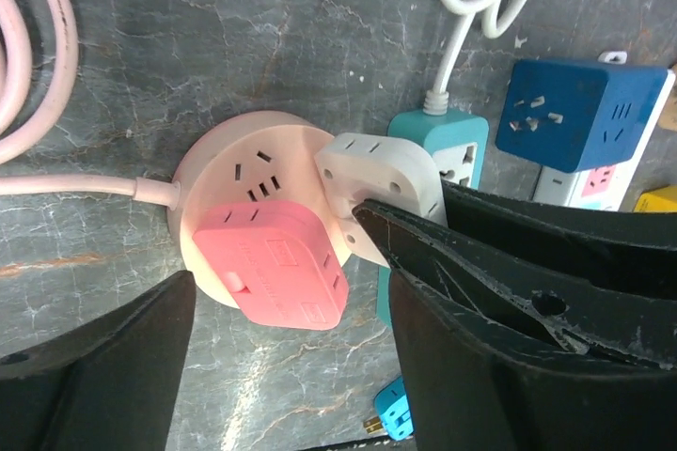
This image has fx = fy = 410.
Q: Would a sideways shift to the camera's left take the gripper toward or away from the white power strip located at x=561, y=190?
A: away from
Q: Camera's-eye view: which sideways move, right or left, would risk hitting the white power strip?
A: right
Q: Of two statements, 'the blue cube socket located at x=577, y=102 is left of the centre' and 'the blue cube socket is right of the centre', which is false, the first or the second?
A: the first
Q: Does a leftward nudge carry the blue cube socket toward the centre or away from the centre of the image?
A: toward the centre
